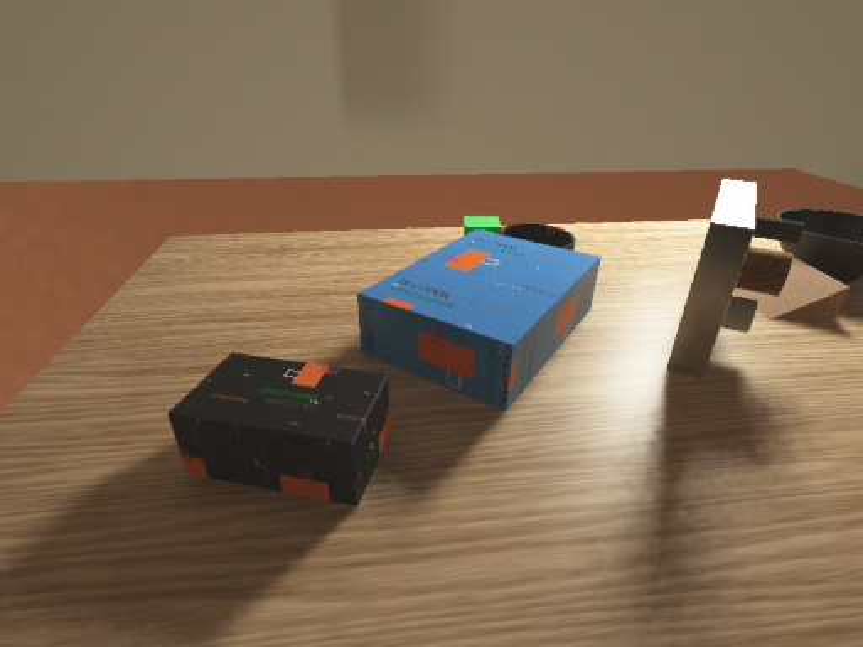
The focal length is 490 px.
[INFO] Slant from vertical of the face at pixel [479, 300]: 90°
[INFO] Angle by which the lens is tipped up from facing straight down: 60°
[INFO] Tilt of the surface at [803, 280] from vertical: 64°
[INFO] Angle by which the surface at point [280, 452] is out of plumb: 0°
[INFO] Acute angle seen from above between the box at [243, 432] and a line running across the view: 12°
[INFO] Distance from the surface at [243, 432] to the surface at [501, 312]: 19.0 cm
